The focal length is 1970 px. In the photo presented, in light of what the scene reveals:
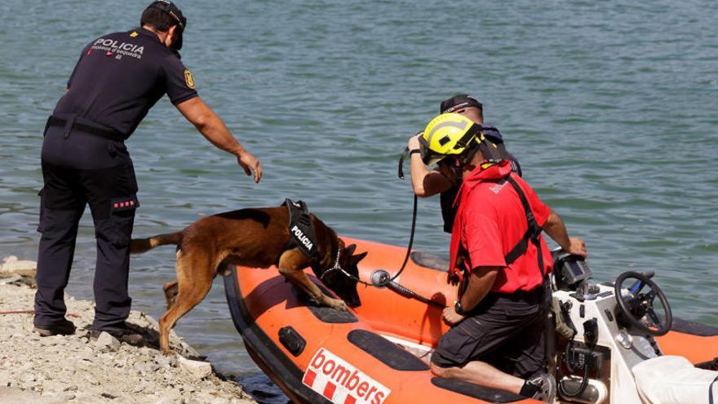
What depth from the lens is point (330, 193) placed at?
70.9 feet

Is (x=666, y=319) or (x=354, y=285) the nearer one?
(x=666, y=319)

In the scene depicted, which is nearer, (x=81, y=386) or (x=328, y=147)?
(x=81, y=386)

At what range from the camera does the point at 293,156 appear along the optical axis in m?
24.7

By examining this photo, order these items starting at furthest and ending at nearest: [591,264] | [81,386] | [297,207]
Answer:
1. [591,264]
2. [297,207]
3. [81,386]

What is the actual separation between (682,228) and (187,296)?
379 inches

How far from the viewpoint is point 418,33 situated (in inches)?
1549

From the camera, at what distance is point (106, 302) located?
1115 cm

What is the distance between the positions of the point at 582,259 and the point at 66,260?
9.53 ft

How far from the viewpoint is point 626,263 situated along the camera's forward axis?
700 inches

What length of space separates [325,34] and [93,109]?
29366 mm

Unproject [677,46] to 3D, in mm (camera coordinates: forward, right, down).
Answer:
(36080, 5831, -2852)

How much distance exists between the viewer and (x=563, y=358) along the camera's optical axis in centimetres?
1077

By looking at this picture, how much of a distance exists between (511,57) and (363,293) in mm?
23043

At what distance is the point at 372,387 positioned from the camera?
10.1m

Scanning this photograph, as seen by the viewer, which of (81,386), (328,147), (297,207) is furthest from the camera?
(328,147)

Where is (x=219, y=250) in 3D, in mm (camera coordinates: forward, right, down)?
(11315, -803, 281)

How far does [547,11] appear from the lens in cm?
4261

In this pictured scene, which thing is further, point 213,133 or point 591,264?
point 591,264

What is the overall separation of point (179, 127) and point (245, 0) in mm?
20437

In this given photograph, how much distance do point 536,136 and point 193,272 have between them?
1569 centimetres

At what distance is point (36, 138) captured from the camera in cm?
2584

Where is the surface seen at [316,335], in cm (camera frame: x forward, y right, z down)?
(1106, -24, 75)
